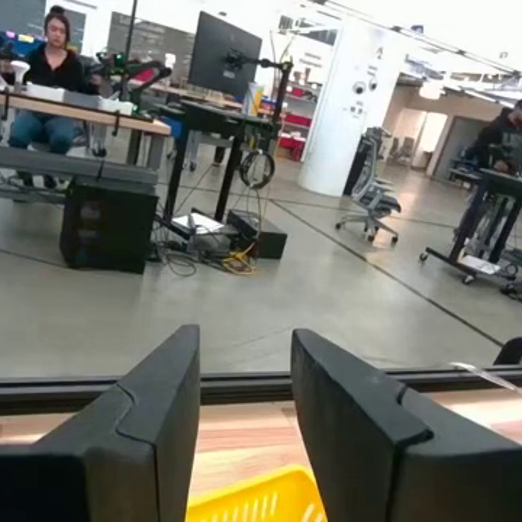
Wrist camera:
- the yellow basket at (276,498) fingertip range (m): 0.19
